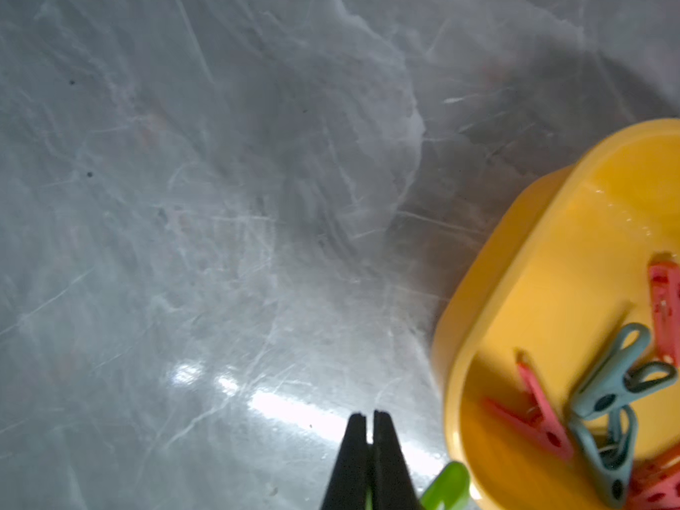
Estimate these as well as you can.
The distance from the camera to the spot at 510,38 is 17.2 centimetres.
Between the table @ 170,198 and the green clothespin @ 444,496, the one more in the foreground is the green clothespin.
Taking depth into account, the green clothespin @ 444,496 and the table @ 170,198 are 17.3 centimetres apart.
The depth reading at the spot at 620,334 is 18.0 centimetres.
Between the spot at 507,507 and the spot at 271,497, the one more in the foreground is the spot at 507,507.
